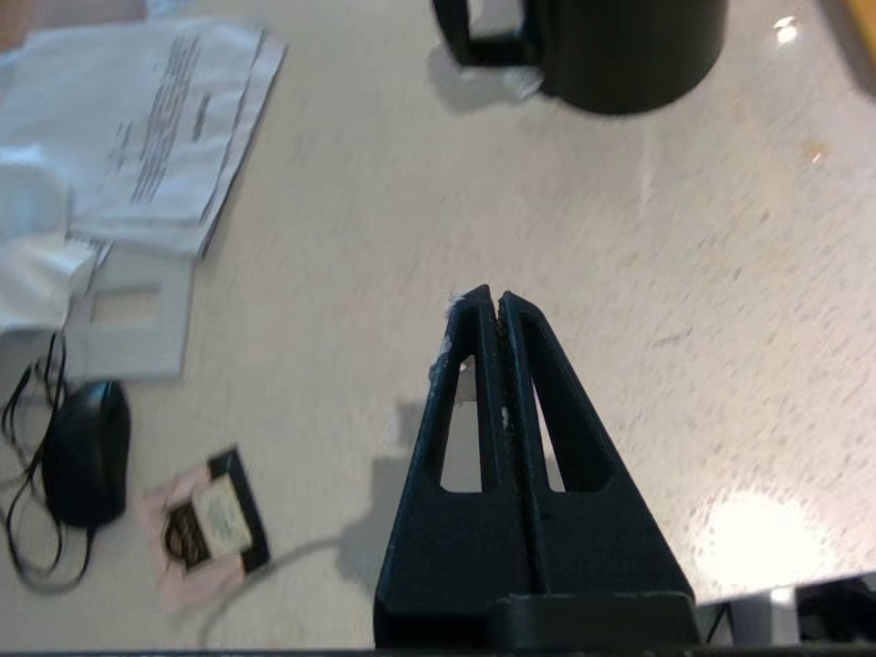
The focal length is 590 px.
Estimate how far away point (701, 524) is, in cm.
34.7
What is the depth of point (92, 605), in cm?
45.8
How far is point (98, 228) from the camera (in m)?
0.541
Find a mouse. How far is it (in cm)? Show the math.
Position in the image: (88, 453)
Opposite edges: (79, 527), (89, 383)
Apparent span = √((89 - 79)² + (527 - 383)²) = 144 px
Physical span ≈ 11.7 cm
Depth = focal length · physical span / apparent span = 590 · 11.7 / 144 = 47.9 cm
